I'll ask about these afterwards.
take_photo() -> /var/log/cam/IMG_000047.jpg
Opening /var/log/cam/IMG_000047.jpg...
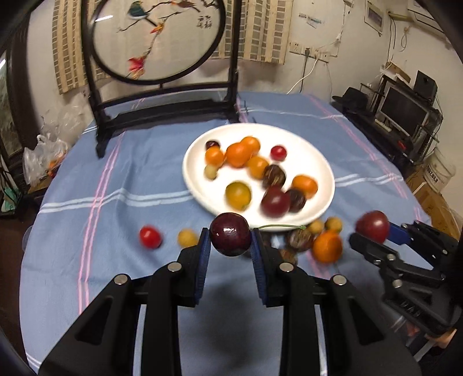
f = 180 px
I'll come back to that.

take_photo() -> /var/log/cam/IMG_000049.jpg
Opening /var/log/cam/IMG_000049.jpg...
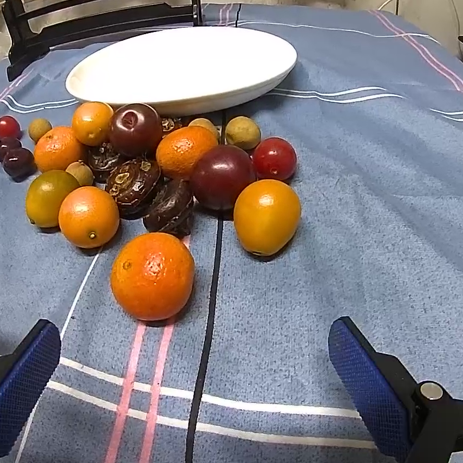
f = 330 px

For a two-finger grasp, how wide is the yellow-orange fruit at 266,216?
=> I'd estimate 3.5 cm.
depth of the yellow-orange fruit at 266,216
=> Maybe 16.6 cm.
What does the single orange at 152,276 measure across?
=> 3.9 cm, roughly.
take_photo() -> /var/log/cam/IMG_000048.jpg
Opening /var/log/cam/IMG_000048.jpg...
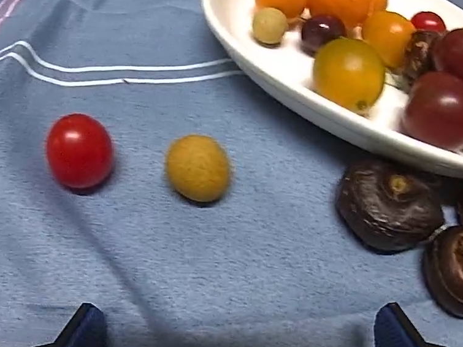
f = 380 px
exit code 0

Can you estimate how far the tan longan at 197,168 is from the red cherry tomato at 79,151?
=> About 4.7 cm apart.
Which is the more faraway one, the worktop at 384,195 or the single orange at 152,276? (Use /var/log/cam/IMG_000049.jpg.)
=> The worktop sits farther back.
